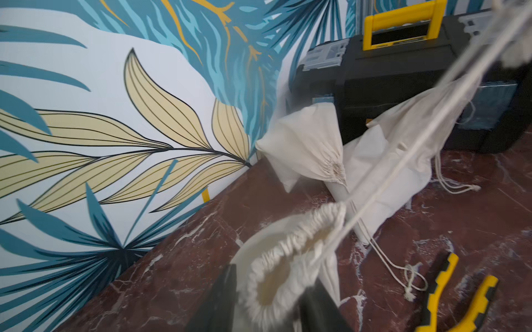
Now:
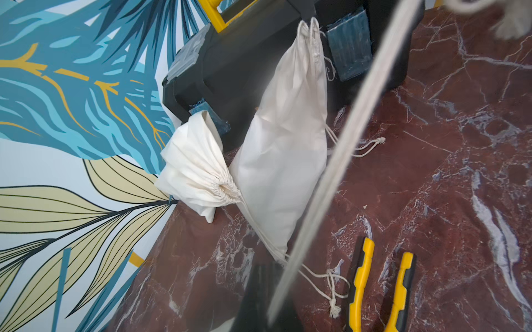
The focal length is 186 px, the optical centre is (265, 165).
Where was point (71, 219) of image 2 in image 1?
[188, 139]
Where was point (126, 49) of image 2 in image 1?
[277, 31]
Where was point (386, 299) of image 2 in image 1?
[461, 304]
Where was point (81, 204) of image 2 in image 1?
[199, 132]
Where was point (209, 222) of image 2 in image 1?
[287, 191]
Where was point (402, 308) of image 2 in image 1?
[482, 312]
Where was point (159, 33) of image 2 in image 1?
[300, 29]
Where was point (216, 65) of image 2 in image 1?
[363, 74]
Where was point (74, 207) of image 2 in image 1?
[194, 131]
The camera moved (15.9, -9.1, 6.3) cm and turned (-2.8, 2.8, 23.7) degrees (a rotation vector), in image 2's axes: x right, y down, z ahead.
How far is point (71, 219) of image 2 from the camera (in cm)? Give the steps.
In image 1: (188, 139)
Lens distortion: small
With the camera's turn undone = (188, 139) rotated by (2.8, -2.8, -23.7) degrees = (171, 165)
Shift in x = 171 - 71 = 100 px
Pixels from centre = 171 - 265 = -94 px
Depth = (focal length · move right - pixels from centre · move ahead) / shift = (186 · 15.9 - (-94) · 6.3) / 100 = (2957.4 - (-592.2)) / 100 = 3549.6 / 100 = 35.5 cm
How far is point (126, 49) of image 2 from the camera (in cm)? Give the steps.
In image 1: (277, 31)
Lens distortion: small, but non-square pixels can throw off triangulation
Depth by eye ≈ 37.9 cm
